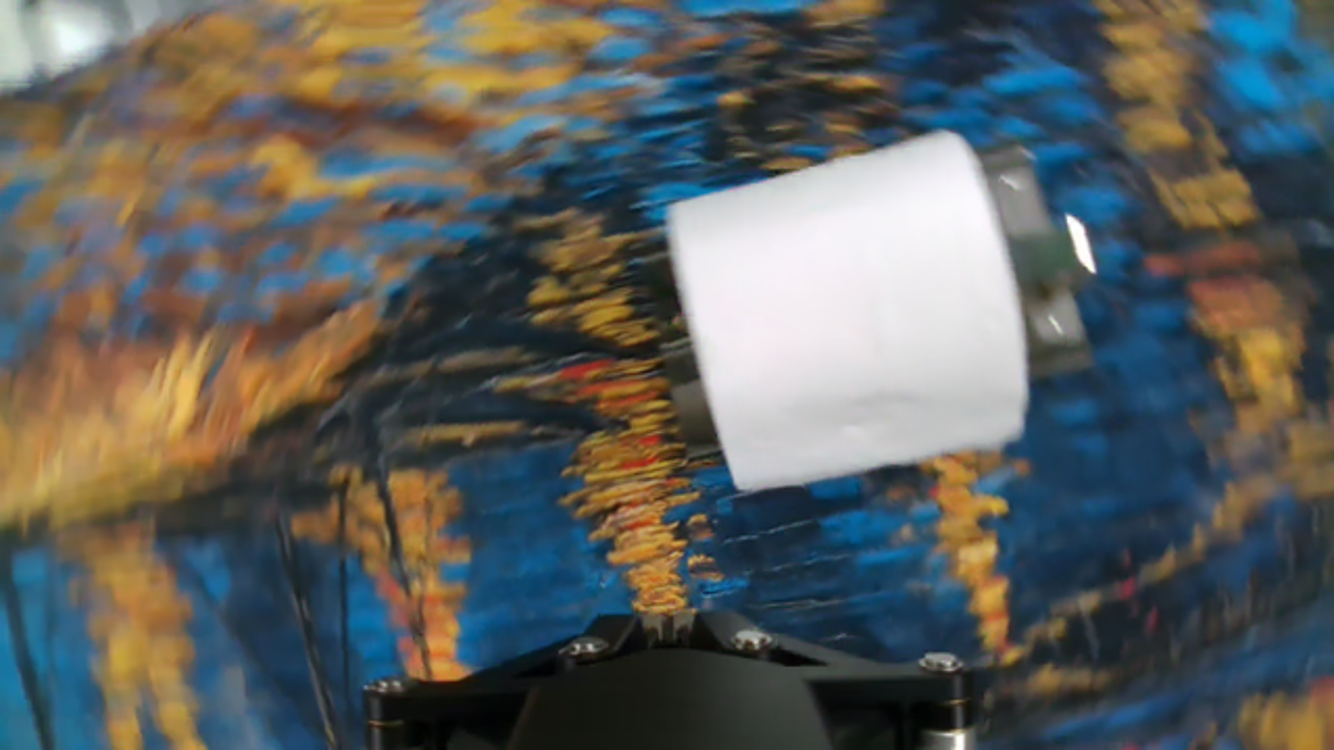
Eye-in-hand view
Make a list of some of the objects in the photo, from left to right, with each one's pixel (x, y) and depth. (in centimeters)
- white paper roll: [863, 311]; 32.0 cm
- dark metallic device: [1049, 259]; 37.1 cm

